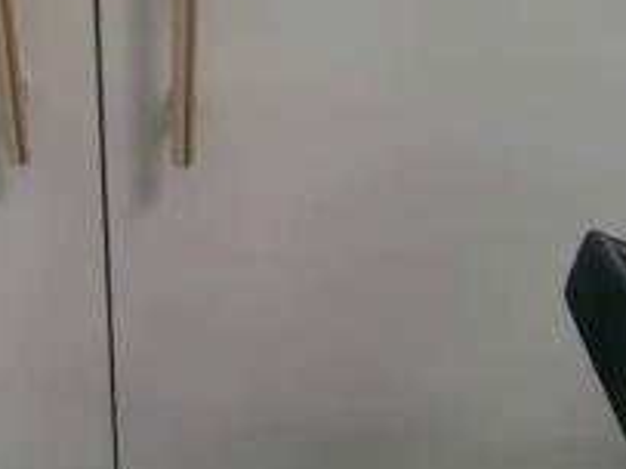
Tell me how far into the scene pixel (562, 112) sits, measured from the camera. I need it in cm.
55.1 centimetres, roughly.

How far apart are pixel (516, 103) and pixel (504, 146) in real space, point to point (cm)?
Close to 2.7 centimetres.

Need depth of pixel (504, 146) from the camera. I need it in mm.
559 millimetres from the camera.

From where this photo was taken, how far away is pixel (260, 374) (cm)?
It's about 65.4 centimetres away.

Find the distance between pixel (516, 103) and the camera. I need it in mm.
Roughly 542 millimetres from the viewpoint.

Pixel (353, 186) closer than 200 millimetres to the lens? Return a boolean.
False

